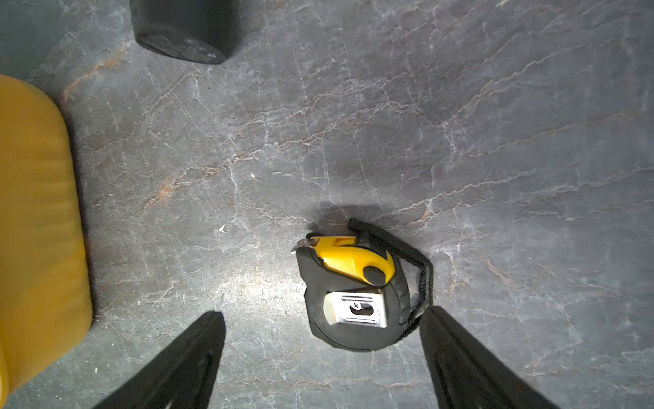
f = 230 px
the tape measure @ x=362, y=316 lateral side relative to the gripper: right
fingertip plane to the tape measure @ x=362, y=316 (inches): 1
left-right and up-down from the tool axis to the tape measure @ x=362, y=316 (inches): 1 right and 1 down
